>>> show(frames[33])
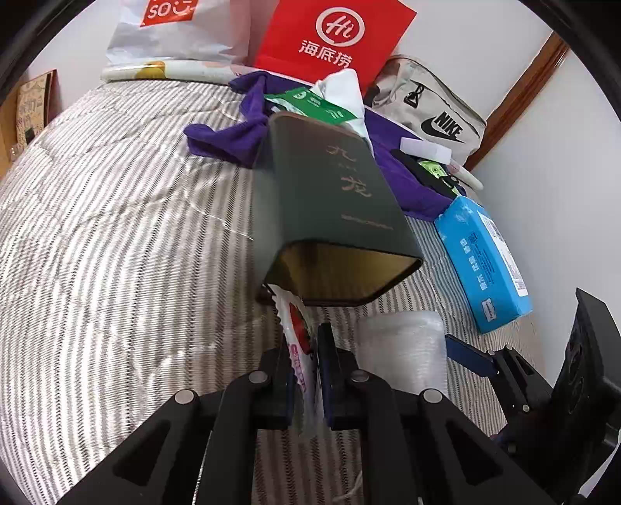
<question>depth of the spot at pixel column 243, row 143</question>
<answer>16.2 cm</answer>
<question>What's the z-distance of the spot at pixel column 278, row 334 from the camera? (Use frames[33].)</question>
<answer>12.9 cm</answer>
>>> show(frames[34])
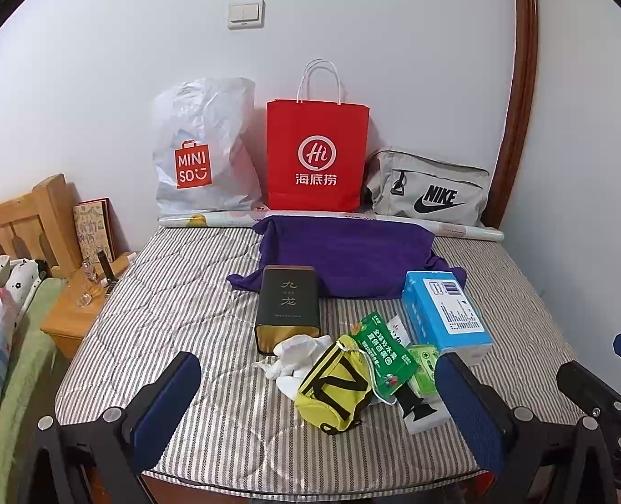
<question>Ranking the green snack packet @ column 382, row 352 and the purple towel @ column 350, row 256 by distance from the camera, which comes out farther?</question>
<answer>the purple towel</answer>
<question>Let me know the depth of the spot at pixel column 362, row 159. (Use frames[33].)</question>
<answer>14.1 cm</answer>
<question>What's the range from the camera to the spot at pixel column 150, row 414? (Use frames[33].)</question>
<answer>8.0 cm</answer>
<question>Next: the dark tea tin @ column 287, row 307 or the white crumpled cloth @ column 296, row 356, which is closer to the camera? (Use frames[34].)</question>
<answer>the white crumpled cloth</answer>
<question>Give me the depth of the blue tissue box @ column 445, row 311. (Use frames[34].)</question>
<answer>35.3 cm</answer>
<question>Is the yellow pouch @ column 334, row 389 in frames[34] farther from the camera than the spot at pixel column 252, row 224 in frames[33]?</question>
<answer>yes</answer>
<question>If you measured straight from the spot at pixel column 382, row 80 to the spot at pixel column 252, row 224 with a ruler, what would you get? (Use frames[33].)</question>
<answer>46.2 cm</answer>
